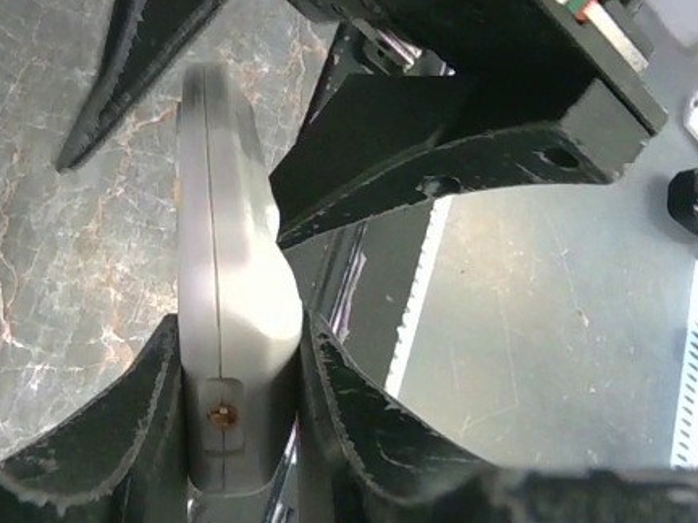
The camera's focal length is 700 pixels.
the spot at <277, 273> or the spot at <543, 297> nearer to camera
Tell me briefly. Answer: The spot at <277, 273>, I think.
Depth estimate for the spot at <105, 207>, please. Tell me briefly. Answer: That's 0.344 metres.
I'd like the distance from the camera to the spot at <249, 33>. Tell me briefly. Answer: Estimated at 0.412 metres.
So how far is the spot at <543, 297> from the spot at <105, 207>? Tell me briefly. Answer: Estimated: 0.363 metres.
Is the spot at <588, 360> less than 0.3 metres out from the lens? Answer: no
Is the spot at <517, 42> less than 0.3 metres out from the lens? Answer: yes
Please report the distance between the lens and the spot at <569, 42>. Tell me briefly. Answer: That's 0.135 metres.
